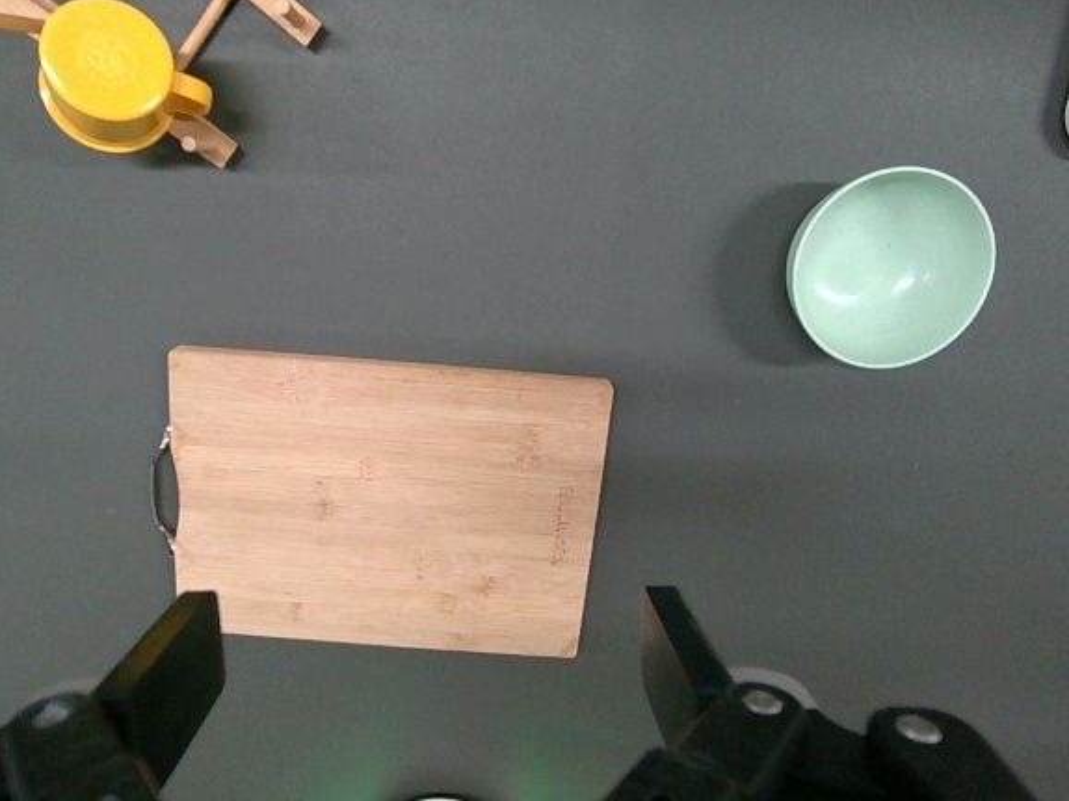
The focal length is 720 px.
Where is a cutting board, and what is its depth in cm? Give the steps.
Location: (372, 502)
Edge pixels: (180, 487), (595, 519)
Size in the image = sqrt((595 - 180)^2 + (519 - 487)^2) = 416 px
Real size: about 32.3 cm
Distance = focal length * real size / size in the image = 720 * 32.3 / 416 = 55.9 cm
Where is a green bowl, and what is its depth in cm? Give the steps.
Location: (893, 253)
Edge pixels: (851, 182), (936, 352)
Size in the image = sqrt((936 - 851)^2 + (352 - 182)^2) = 190 px
Real size: about 13.0 cm
Distance = focal length * real size / size in the image = 720 * 13.0 / 190 = 49.3 cm
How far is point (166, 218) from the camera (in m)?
0.52
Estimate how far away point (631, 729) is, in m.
0.62
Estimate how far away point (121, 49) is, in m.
0.39
